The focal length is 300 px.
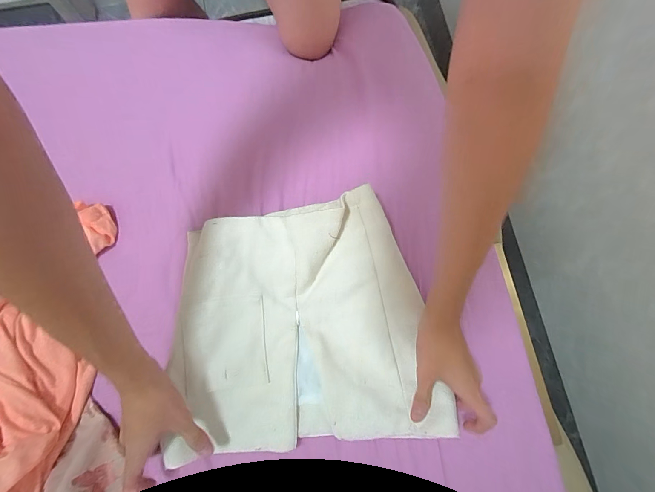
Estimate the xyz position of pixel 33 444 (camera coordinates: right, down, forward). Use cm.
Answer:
(-34.0, 22.9, 34.9)

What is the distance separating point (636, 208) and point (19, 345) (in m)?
0.949

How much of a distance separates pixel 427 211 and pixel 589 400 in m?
0.669

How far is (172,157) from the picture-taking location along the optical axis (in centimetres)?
46.4

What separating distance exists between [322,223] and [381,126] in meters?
0.207

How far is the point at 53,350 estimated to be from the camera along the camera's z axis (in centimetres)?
39.0

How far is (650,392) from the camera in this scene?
0.559m

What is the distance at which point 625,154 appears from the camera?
0.525m

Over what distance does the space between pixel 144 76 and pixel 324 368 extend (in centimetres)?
55.6

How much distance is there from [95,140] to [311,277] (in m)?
0.382

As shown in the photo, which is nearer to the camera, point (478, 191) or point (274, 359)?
point (478, 191)

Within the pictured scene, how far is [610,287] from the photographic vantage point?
1.959ft

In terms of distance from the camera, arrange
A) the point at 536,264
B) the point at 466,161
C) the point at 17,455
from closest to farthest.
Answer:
the point at 466,161 < the point at 17,455 < the point at 536,264

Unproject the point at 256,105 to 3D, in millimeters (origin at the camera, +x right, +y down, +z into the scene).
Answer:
(-117, -229, 494)

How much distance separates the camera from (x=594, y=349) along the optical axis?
0.655 m

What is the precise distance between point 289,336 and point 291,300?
46mm

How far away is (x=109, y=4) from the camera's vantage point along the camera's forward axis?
1.086 meters

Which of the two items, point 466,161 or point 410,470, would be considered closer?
point 466,161

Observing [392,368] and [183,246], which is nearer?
[392,368]

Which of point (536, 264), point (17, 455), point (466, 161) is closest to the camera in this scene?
point (466, 161)

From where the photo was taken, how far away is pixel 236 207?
445mm

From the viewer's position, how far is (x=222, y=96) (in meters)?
0.491

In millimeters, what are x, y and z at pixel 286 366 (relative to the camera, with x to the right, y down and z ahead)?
(-52, 154, 389)
